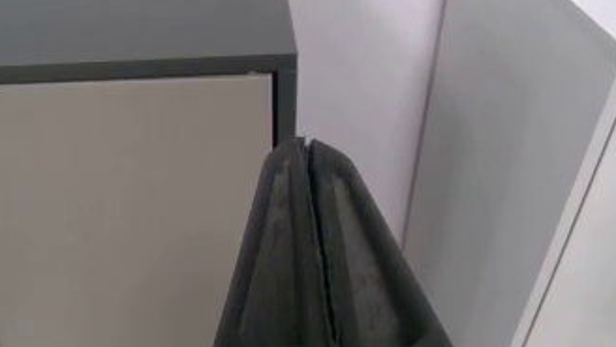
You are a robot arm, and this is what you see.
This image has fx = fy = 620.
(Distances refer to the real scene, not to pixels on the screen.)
**Question:** Estimate the distance that separates the spot at pixel (8, 100) and the spot at pixel (192, 327).
**Answer:** around 0.231 meters

**Question:** Compute the depth of the spot at pixel (192, 327) in camera coordinates.
**Answer:** around 0.488 meters

**Question:** Find the distance between the spot at pixel (85, 316) and the camera.
**Answer:** around 0.465 meters

**Question:** Quick one: depth of the spot at pixel (85, 156)?
**Answer:** around 0.382 meters

**Question:** Check whether the distance from the camera to the spot at pixel (55, 143) exceeds 0.26 meters. True or false?
**Answer:** true

**Question:** how far away is the spot at pixel (8, 100) from the camera in this shot
**Answer:** around 0.354 meters

**Question:** Along the viewing direction, how far away is the spot at pixel (494, 190)?
**Answer:** around 0.526 meters

